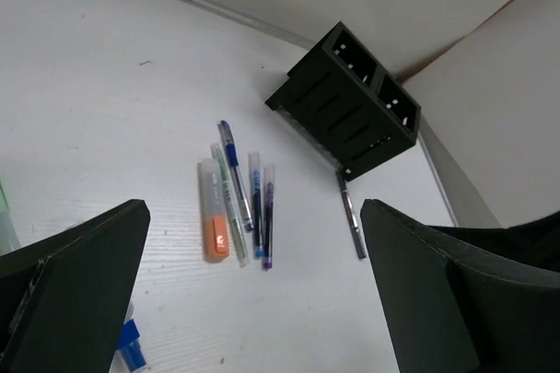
Please find the distance between the blue pen at pixel (225, 129) and the gripper's fingertips. I need it in centimetres. Use a full sentence.

Distance from the claw tips to the blue pen at pixel (225, 129) is estimated at 33.3 centimetres.

Please find the distance between the black slotted organiser at pixel (340, 93) and the gripper's fingertips. I need it in centimetres. Use a full sentence.

Distance from the claw tips to the black slotted organiser at pixel (340, 93) is estimated at 37.4 centimetres.

